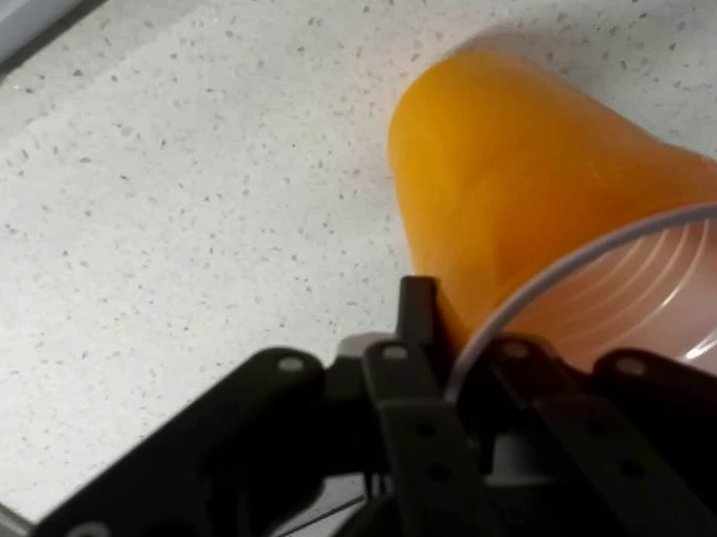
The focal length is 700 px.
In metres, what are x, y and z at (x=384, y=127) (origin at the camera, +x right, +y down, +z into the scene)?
(0.009, -0.052, 0.258)

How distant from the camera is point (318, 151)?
0.259 metres

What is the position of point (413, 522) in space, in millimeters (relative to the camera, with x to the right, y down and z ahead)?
(6, 28, 81)

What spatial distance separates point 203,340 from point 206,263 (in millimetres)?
43

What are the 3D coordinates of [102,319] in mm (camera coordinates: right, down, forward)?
(-108, 22, 290)

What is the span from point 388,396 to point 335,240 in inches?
7.00

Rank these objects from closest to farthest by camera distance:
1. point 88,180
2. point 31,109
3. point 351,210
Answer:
point 31,109, point 88,180, point 351,210

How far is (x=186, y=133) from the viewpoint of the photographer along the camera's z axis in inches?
9.63

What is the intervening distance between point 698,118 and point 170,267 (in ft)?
0.703

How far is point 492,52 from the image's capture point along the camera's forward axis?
24.5 centimetres

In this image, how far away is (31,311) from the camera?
0.281 metres

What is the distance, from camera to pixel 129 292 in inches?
11.16

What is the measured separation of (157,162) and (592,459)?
0.647 feet

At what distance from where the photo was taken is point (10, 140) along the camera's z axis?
23.3cm

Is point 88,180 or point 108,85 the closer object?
point 108,85

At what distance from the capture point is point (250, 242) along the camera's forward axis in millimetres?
279

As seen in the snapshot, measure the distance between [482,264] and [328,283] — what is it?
16.3 cm

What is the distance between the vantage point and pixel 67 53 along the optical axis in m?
0.219

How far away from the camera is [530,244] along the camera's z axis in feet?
0.438

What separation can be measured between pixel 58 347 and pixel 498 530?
0.850 feet

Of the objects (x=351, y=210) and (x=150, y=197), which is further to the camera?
(x=351, y=210)

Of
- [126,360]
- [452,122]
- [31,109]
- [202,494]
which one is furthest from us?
[126,360]

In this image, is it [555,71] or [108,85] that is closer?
[108,85]
